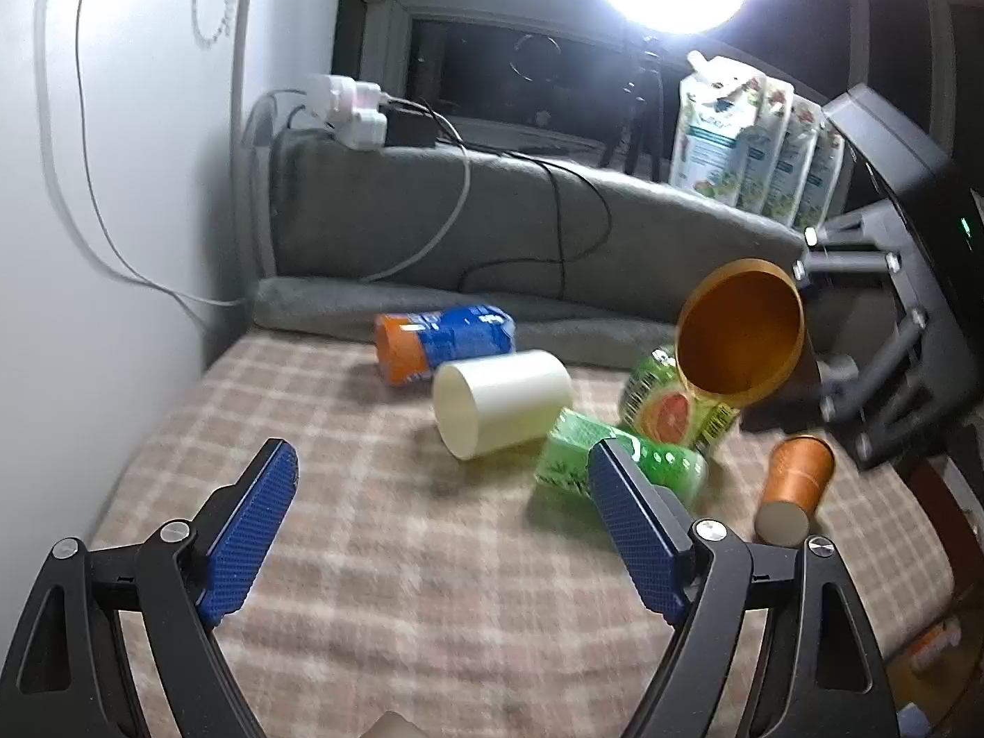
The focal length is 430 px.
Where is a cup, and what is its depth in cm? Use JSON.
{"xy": [492, 404], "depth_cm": 29.0}
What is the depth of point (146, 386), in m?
0.331
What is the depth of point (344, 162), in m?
0.420
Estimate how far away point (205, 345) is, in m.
0.439
